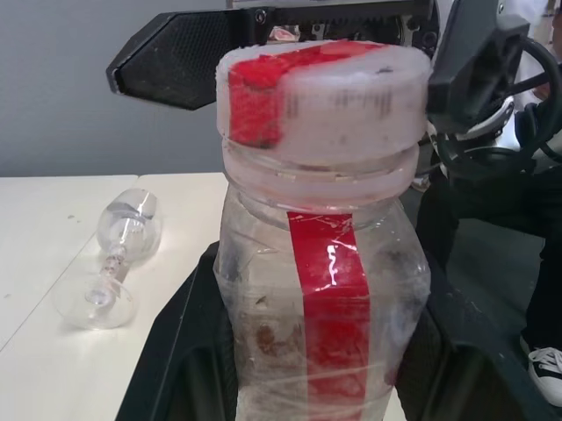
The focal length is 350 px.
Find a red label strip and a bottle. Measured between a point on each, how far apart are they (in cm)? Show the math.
Red label strip: pixel (335, 285), depth ≈ 5.8 cm
Bottle: pixel (322, 272), depth ≈ 5.9 cm
Gap in the image plane ≈ 0.3 cm
Depth gap = 5.9 − 5.8 = 0.1 cm
Total distance = √(gap in the image plane² + depth gap²) = √(0.3² + 0.1²) = 0.3 cm
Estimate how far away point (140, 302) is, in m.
0.34
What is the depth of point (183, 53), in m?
0.10
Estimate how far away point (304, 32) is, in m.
0.12
